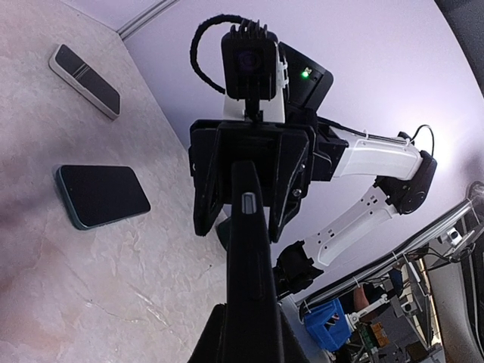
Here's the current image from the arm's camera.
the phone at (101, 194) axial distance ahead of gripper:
18 cm
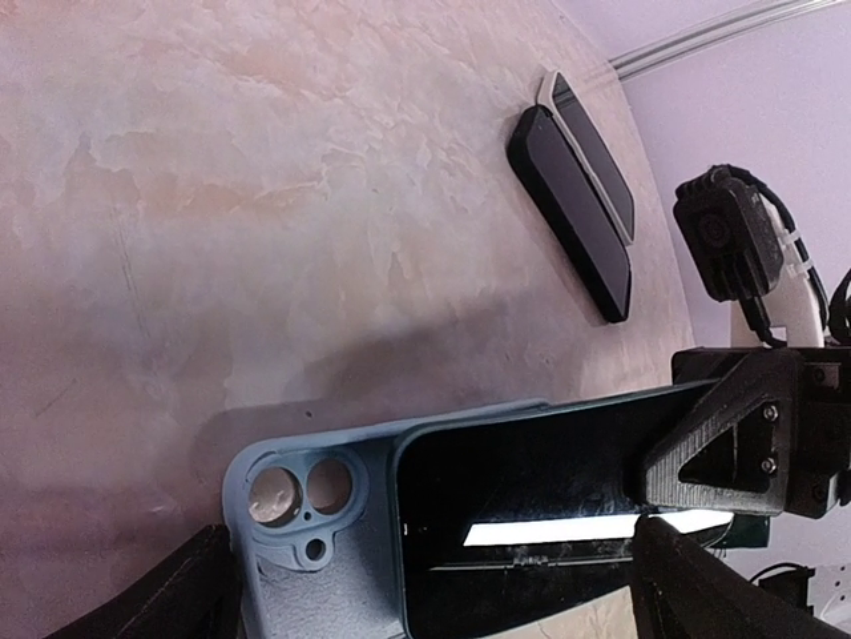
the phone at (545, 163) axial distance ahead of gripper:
21 cm
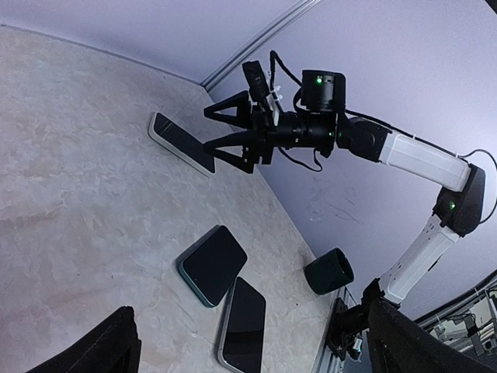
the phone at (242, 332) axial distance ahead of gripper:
15 cm
